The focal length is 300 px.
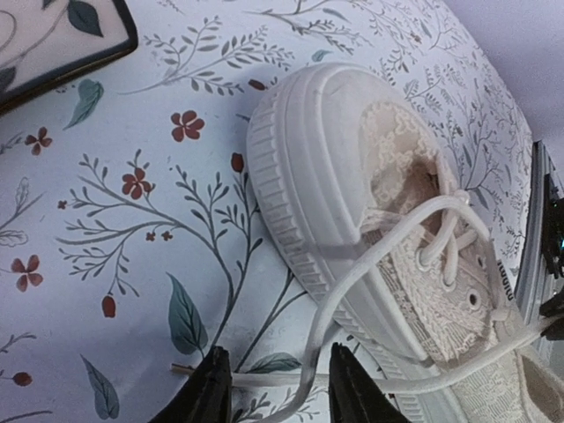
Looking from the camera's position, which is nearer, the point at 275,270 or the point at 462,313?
the point at 462,313

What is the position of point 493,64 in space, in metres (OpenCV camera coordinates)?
(0.404, -0.268, 0.422)

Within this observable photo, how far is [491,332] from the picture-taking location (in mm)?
94

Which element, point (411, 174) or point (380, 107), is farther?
point (411, 174)

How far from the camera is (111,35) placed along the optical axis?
0.106 meters

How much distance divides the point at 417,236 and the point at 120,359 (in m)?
0.120

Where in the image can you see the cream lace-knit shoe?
(352, 176)

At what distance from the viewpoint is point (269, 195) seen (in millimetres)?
116

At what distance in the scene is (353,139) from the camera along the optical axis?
0.100m

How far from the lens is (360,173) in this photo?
0.099 meters

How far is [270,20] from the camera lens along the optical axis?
0.570 ft

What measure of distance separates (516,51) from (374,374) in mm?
592

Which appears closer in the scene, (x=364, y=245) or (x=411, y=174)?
(x=364, y=245)

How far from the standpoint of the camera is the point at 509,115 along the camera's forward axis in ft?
1.186

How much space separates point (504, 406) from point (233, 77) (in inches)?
8.33

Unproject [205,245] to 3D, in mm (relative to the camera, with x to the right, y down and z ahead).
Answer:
(-30, 16, 119)

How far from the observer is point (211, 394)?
0.231 ft
